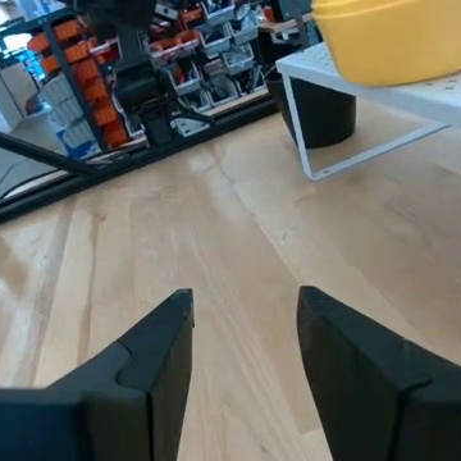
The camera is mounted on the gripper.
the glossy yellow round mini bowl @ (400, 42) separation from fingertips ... 7.6 inches
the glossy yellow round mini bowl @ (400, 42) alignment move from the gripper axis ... 3.8 inches to the right and 2.9 inches up
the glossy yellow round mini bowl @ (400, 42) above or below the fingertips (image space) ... above
